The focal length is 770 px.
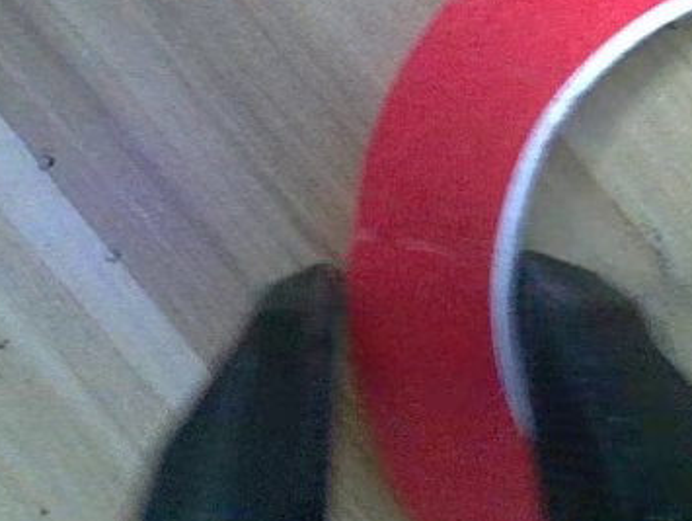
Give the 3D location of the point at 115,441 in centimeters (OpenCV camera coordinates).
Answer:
(-3.3, 2.6, 11.1)

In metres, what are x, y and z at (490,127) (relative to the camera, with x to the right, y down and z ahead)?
(0.018, -0.016, 0.094)

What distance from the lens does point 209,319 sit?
0.110 metres

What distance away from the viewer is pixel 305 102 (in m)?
0.106

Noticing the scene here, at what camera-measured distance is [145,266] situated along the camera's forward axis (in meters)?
0.109

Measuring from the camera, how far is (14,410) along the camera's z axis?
11.1 centimetres

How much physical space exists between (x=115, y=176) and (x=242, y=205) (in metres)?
0.018

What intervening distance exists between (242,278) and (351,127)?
26mm

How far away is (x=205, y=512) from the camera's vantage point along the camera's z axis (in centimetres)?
6.4

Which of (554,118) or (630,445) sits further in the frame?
(554,118)

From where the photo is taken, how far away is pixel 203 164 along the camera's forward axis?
0.107m

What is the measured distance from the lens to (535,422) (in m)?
0.087

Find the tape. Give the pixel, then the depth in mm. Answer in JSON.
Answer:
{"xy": [675, 242], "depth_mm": 107}

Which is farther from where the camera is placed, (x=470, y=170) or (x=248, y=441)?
(x=470, y=170)

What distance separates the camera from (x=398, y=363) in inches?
3.84

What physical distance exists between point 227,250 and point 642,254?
58 mm

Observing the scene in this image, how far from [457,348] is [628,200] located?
32 millimetres
